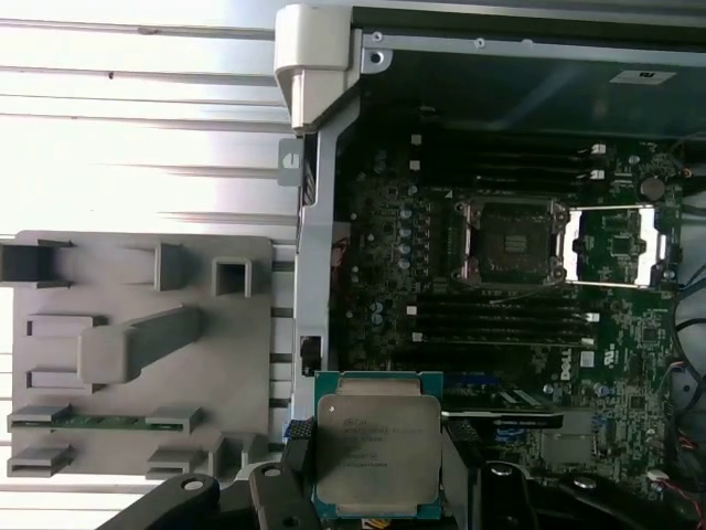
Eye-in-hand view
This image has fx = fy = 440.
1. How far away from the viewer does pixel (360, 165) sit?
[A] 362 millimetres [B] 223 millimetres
A
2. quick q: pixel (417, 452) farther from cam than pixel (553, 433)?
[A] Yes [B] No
B
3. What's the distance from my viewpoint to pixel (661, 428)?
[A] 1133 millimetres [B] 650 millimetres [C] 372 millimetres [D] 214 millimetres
C
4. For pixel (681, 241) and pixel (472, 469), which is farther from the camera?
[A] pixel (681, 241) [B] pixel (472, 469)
A
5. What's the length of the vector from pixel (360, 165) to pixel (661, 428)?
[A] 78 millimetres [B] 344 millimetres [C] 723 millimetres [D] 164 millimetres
B
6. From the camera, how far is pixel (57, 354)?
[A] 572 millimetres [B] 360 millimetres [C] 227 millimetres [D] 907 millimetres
B
